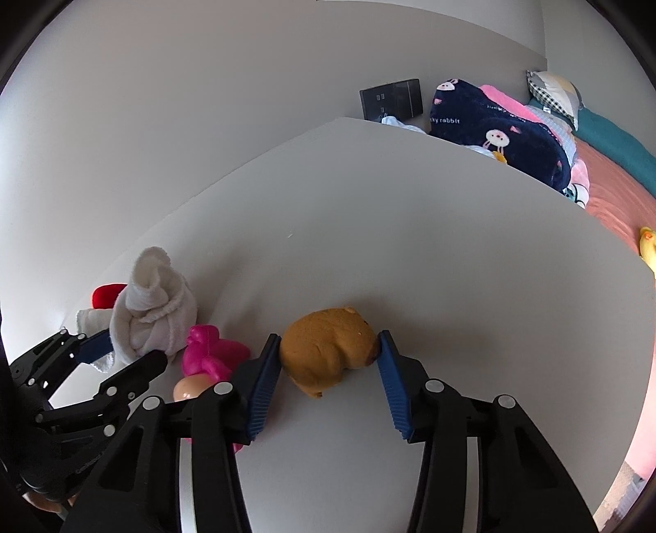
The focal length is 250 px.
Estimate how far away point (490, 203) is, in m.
0.171
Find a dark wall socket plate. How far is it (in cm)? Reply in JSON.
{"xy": [391, 98], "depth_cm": 37.4}
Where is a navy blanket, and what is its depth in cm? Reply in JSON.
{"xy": [500, 132], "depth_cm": 29.6}
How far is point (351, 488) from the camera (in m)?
0.085
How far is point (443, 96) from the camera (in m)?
0.355
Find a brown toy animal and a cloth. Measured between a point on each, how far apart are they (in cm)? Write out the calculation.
Brown toy animal: at (329, 352), depth ≈ 10.3 cm
Cloth: at (151, 308), depth ≈ 12.0 cm
Offset across the image ≈ 10.4 cm
Depth offset = 12.0 - 10.3 = 1.7 cm
Straight-line distance = √(offset across the image² + depth offset²) = √(10.4² + 1.7²) = 10.5 cm
